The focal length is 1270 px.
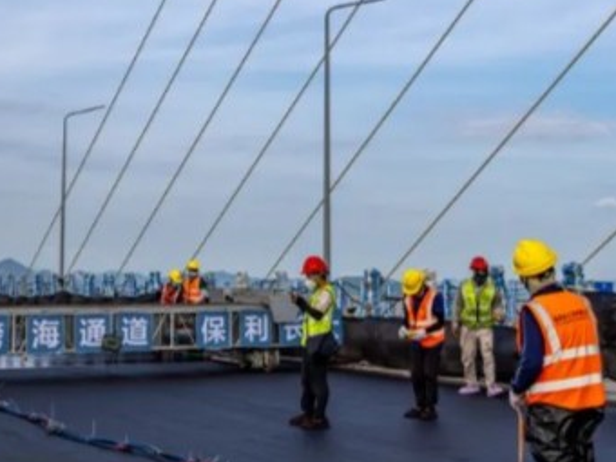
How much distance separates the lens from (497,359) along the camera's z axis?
747 inches

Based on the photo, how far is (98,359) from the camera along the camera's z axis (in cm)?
2244

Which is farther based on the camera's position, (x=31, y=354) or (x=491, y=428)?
(x=31, y=354)

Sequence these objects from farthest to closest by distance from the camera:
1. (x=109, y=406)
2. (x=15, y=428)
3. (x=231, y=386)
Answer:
(x=231, y=386) > (x=109, y=406) > (x=15, y=428)

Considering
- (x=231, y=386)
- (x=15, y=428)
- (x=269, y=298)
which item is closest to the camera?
(x=15, y=428)

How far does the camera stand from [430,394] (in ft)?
51.0

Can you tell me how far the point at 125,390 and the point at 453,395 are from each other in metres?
4.72

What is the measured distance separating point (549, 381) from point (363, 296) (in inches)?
719

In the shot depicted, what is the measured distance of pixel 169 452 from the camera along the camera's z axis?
481 inches

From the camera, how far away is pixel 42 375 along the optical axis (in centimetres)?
2098

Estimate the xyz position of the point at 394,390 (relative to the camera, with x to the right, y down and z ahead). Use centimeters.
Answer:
(124, 234, 1920)

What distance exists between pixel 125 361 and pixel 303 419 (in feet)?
31.4

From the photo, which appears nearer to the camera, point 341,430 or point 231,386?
point 341,430

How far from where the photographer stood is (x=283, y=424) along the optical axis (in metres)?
14.7

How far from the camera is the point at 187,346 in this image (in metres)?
22.2

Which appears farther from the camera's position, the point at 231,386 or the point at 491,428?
the point at 231,386

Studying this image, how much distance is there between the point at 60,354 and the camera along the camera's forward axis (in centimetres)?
2113

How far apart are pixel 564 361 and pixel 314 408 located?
6.86 meters

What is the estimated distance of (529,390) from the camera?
310 inches

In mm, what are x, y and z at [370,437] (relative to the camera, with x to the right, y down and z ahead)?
(636, 2162, 13700)

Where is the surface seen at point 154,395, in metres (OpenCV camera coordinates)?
(-2.17, 2.34, 18.03)

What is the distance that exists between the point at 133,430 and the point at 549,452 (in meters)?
6.98

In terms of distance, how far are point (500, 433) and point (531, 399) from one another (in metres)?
6.41
